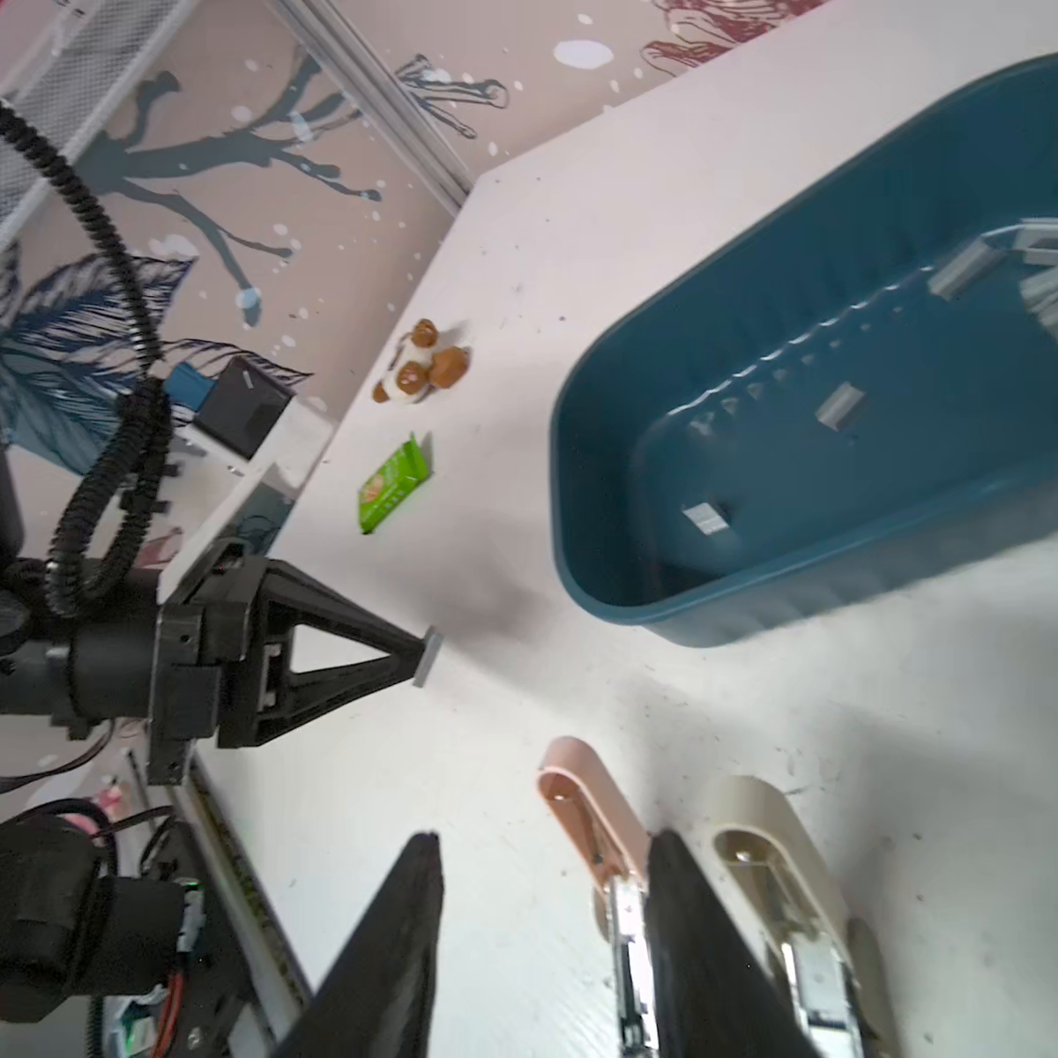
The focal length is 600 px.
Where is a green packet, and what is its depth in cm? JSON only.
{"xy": [406, 468], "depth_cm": 50.5}
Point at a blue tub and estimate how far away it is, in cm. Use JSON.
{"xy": [1000, 438], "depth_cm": 22.6}
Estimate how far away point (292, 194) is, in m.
0.704
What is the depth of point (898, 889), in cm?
18.9
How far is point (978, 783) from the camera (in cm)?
18.8
